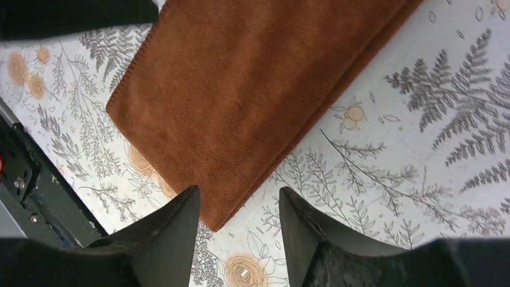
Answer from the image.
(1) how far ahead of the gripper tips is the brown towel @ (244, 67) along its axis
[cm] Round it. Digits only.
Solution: 10
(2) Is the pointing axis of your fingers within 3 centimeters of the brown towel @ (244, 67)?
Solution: yes
